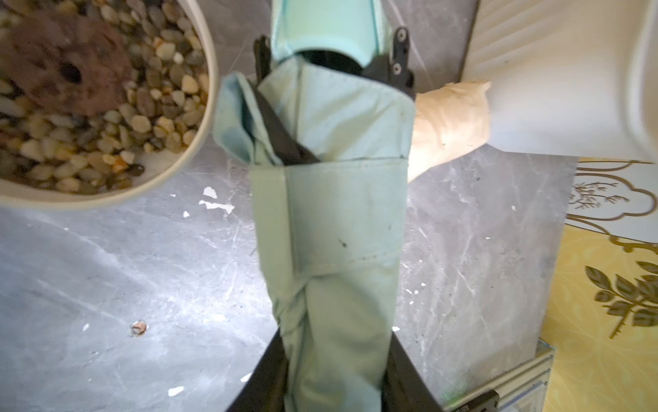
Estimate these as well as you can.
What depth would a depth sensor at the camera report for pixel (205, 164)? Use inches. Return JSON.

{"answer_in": 6.6}

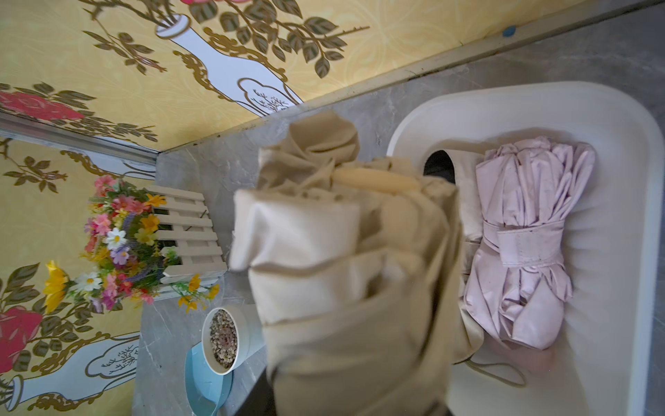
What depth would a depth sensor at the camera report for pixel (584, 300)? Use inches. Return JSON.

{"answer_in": 7.1}

